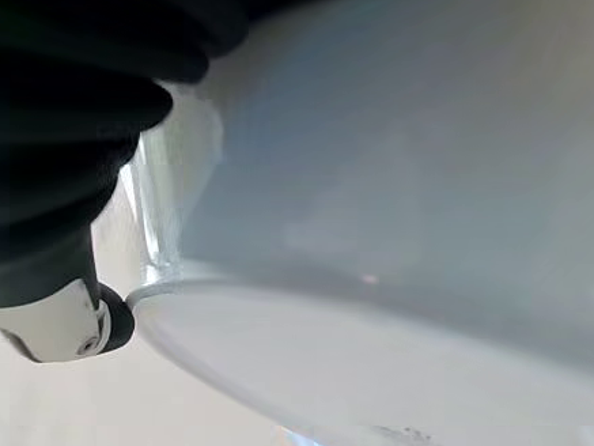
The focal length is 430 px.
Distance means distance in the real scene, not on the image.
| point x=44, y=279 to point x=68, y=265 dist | 4 millimetres |
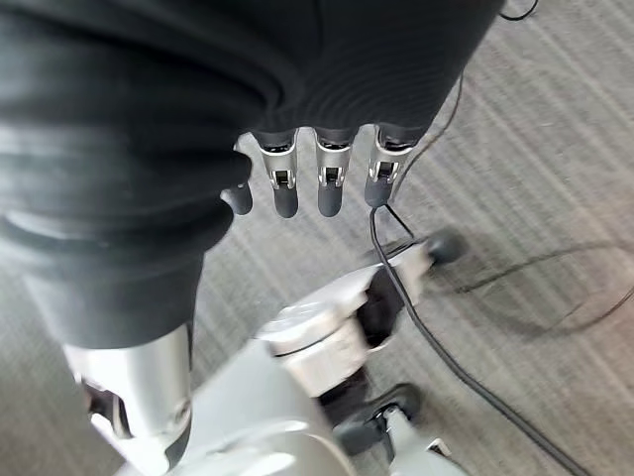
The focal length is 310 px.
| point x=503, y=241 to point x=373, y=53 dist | 676 millimetres |
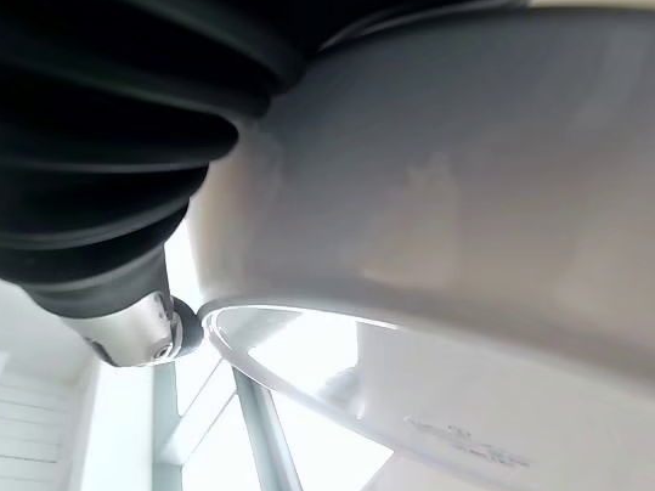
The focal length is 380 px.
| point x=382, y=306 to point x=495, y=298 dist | 19 millimetres |
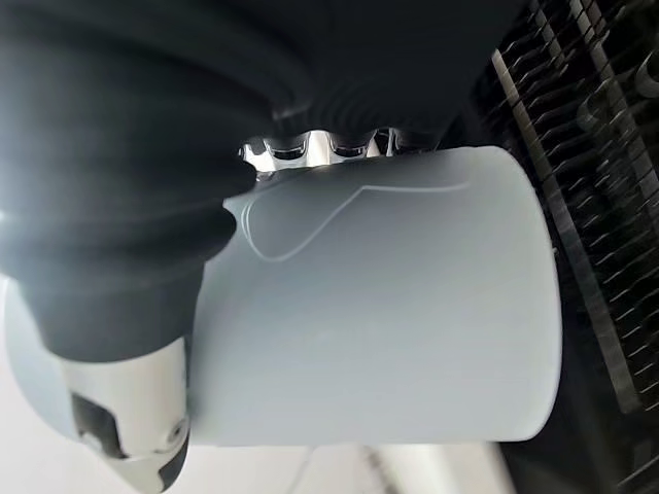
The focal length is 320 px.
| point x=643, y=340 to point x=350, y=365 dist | 445 millimetres |
